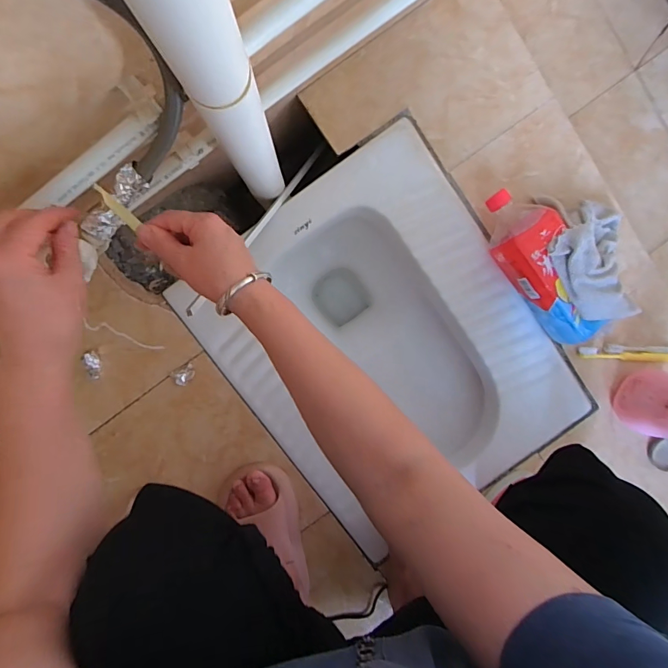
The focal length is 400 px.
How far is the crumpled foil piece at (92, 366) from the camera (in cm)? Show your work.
Opposite edges: (86, 352), (98, 378)
Physical span ~ 3.8 cm
Apparent span = sqrt((98 - 86)**2 + (378 - 352)**2) = 29 px
Depth = focal length * physical span / apparent span = 400 * 3.8 / 29 = 52.4 cm
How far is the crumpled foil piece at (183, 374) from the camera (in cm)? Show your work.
Opposite edges: (173, 382), (194, 368)
Physical span ~ 3.4 cm
Apparent span = sqrt((194 - 173)**2 + (382 - 368)**2) = 25 px
Depth = focal length * physical span / apparent span = 400 * 3.4 / 25 = 54.4 cm
